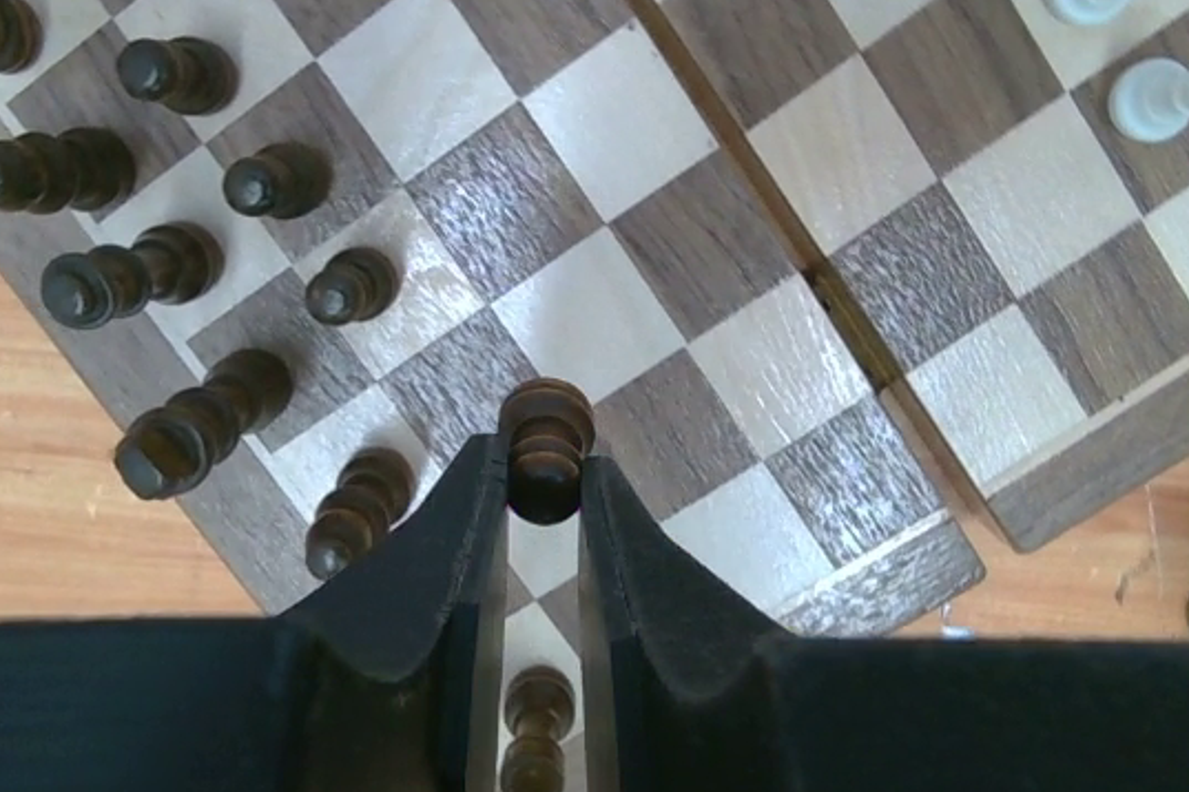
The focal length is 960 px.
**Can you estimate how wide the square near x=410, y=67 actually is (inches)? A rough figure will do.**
1 inch.

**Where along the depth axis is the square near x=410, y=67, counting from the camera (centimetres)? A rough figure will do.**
19 centimetres.

